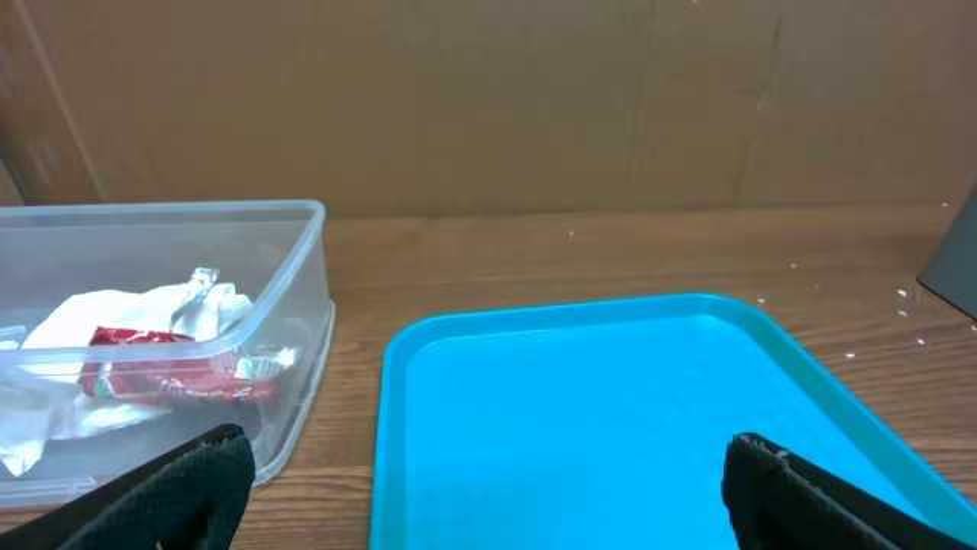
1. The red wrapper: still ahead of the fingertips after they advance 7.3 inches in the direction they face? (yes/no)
No
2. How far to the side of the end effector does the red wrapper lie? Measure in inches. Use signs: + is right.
-6.4
